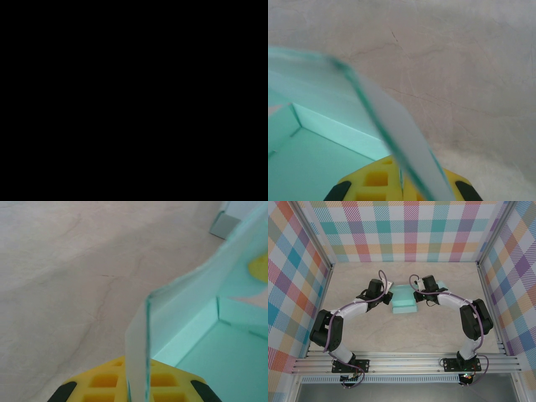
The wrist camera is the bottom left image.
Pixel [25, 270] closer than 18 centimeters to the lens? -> no
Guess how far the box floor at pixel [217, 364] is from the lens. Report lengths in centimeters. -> about 19.6 centimeters
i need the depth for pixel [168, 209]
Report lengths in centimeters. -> about 31.1 centimeters
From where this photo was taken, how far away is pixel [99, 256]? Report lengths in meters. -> about 0.257 meters
